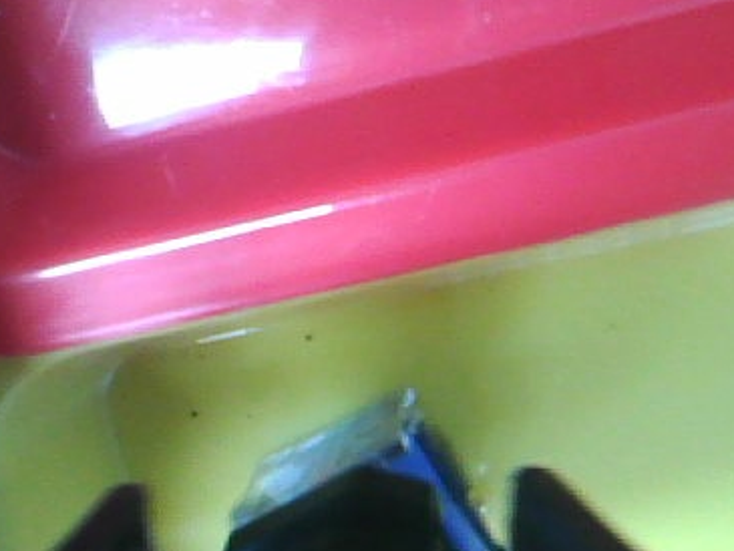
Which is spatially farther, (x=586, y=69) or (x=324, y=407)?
(x=324, y=407)

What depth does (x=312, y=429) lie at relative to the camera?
18.2 centimetres

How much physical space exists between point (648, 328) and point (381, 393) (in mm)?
48

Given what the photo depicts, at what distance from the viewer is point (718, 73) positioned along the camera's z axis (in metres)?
0.144

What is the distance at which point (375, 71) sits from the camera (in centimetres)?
16.4

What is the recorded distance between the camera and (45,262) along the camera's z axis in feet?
0.469

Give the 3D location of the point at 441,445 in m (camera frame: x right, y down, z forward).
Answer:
(0.014, 0.031, 0.181)

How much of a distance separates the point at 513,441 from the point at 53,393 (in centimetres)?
8.2

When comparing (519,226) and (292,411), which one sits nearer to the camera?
(519,226)

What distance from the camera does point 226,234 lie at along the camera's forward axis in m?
0.141

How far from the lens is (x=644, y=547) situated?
7.40 inches

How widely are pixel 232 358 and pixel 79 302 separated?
0.132 feet

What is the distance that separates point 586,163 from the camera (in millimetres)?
139

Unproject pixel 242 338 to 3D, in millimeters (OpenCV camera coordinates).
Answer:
(-22, 11, 176)

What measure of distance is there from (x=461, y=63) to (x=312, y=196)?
0.130 feet

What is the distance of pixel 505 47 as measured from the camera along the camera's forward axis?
164mm

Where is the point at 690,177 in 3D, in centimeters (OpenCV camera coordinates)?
(4.4, -1.3, 13.9)

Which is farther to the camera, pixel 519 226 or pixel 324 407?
pixel 324 407

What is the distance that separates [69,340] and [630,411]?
9.9cm

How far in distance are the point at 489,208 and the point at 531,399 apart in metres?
0.052

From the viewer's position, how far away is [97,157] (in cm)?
16.5
